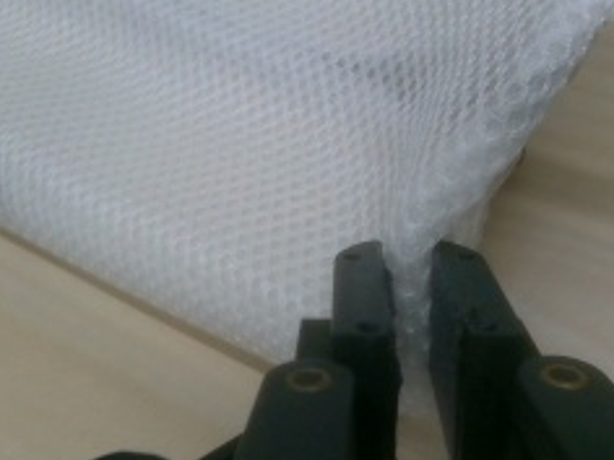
### Let me know whether the surface at column 391, row 294 is farther from the camera than 0.16 m.
No

### From where the camera stands, is the surface at column 500, row 315 or the surface at column 409, row 302 closer?
The surface at column 500, row 315, it seems.

### Which is closer: the surface at column 193, row 35, the surface at column 222, row 193?
The surface at column 222, row 193 sits closer.

### How far off is the surface at column 209, row 388 from whoever took this picture in metres? A rough figure will do.
It's about 0.14 m away.

### Please report the distance between the lens and the surface at column 269, row 240. [metres] A rough figure will do.
Maybe 0.13 m.

### How far is the surface at column 391, row 294 away from the surface at column 209, row 388 in metres? A rough figure will do.
The distance is about 0.07 m.

### distance the surface at column 193, row 35 and the surface at column 269, row 240
[metres] A rough figure will do.
My estimate is 0.08 m.

